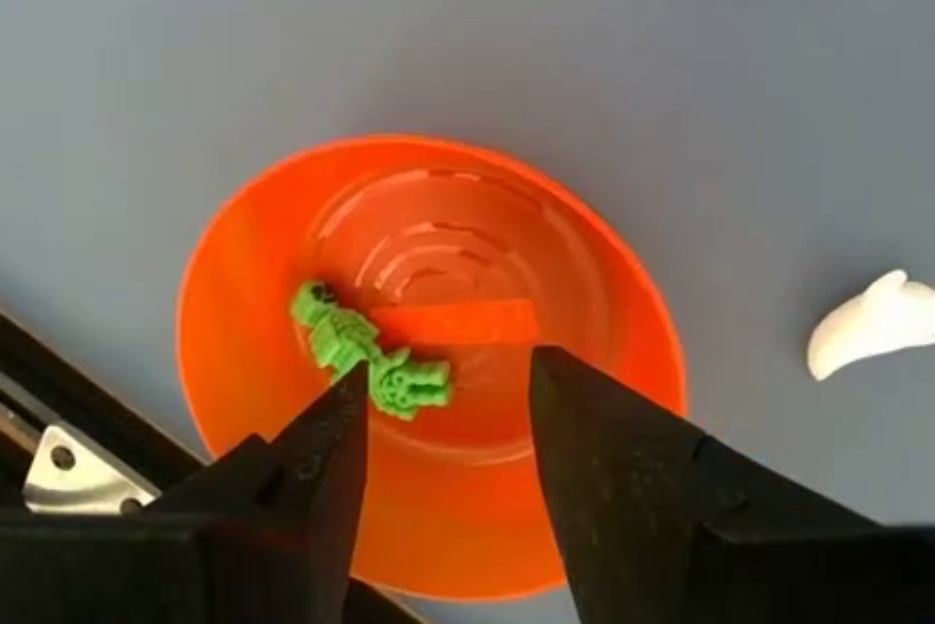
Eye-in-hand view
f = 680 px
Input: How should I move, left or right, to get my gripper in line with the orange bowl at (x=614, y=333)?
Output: Right, no doubt.
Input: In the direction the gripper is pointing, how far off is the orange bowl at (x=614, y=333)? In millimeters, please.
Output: 61 millimetres along the approach axis.
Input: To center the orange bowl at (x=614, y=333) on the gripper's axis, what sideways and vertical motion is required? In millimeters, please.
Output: Go 52 millimetres right and 21 millimetres down.
